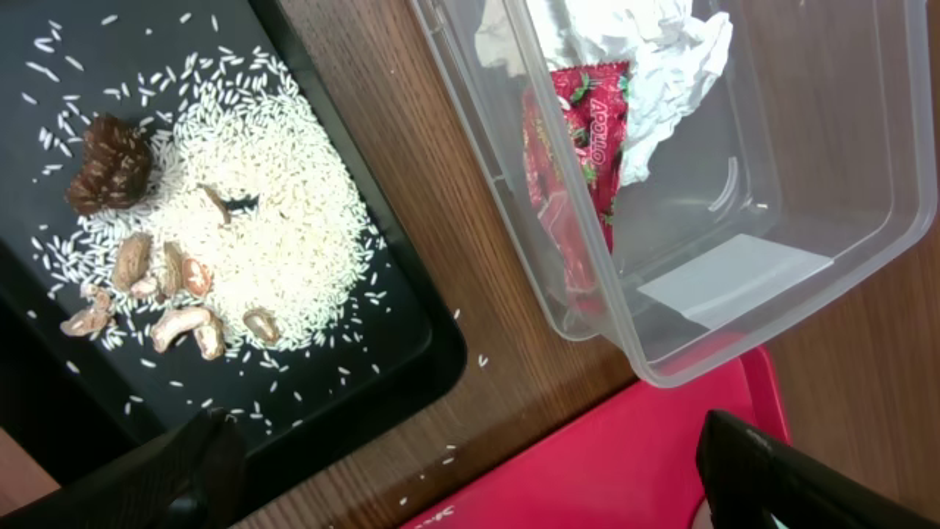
- fingers to the black tray near (413, 343) forward along the approach axis: 162 millimeters.
- the red wrapper near (589, 85) forward distance from tips along the tool axis: 198 millimeters.
- TCP aim correction toward the red wrapper near (589, 85): 63 millimeters to the right, 47 millimeters up.
- the black tray near (413, 343) lateral offset from the gripper axis: 34 millimeters to the left.
